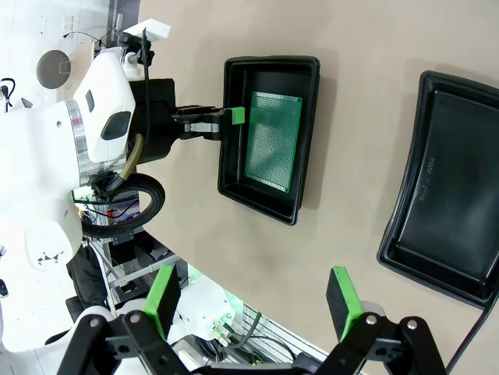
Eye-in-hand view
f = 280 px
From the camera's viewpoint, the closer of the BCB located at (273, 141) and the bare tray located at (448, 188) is the bare tray.
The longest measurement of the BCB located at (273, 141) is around 11.9 cm.
